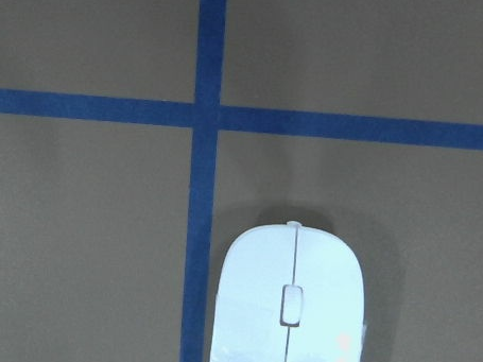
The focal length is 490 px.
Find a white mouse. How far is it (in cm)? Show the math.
Pixel: (291, 305)
Endpoints: (217, 295), (363, 295)
Apparent size = 363 − 217 = 146 px
True size ≈ 5.5 cm
Distance from the camera = focal length × true size / apparent size = 490 × 5.5 / 146 = 18.5 cm
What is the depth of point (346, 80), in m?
0.187
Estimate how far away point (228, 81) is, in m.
0.189
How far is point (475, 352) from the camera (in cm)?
20.8
